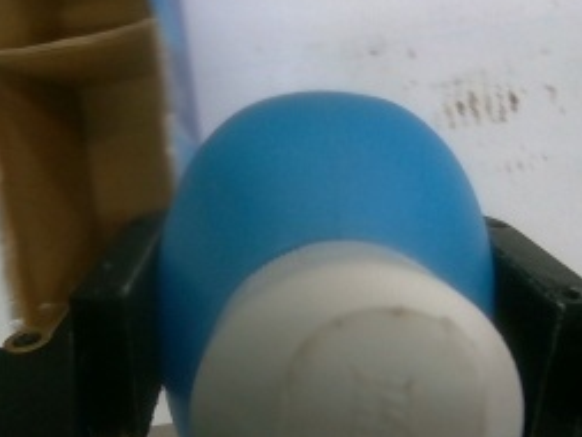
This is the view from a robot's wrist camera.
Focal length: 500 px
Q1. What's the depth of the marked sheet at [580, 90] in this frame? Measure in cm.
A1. 43.4 centimeters

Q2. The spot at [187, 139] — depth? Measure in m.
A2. 0.317 meters

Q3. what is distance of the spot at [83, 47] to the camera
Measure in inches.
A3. 10.0 inches

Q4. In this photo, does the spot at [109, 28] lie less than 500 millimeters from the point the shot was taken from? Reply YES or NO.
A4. YES

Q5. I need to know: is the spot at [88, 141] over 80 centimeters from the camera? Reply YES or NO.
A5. NO

